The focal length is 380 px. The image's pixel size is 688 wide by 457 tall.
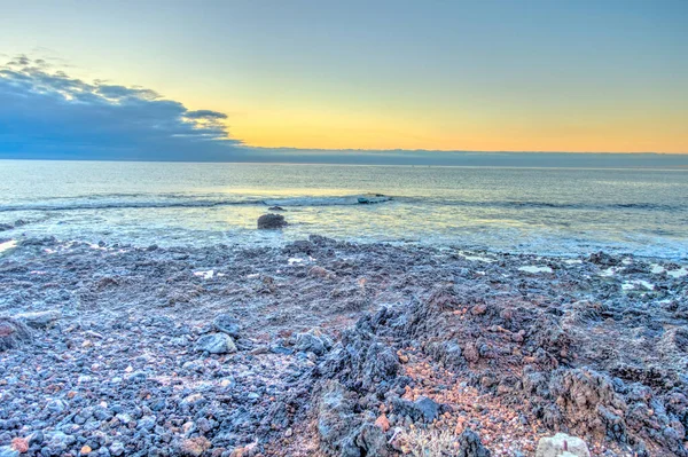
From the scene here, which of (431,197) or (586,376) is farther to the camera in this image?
(431,197)

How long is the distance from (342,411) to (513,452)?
4.51 feet

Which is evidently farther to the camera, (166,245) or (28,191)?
(28,191)

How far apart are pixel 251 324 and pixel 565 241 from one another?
13.9 meters

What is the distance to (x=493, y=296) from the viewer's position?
24.3 feet

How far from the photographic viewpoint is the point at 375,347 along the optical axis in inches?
166

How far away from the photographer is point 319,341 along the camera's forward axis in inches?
207

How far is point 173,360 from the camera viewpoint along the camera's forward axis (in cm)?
480

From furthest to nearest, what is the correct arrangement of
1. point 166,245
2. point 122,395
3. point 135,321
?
point 166,245 → point 135,321 → point 122,395

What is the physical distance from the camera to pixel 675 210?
2756cm

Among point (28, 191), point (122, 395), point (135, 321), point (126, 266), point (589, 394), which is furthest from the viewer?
point (28, 191)

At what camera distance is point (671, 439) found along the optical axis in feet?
9.66

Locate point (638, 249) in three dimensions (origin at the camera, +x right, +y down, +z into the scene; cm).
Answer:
(1079, 76, 1398)

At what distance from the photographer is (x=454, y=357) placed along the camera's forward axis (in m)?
4.15

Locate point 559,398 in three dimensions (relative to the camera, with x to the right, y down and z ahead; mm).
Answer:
(1846, 1457, 3271)

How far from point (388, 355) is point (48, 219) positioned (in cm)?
2165

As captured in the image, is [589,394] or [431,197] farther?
[431,197]

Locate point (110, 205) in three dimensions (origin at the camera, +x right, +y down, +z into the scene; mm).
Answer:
(-15625, -1536, 25516)

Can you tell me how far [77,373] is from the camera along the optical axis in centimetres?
432

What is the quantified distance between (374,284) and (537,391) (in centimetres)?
524

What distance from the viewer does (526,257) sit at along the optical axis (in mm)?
11992

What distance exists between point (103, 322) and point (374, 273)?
574 cm

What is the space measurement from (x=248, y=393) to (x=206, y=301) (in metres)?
3.85
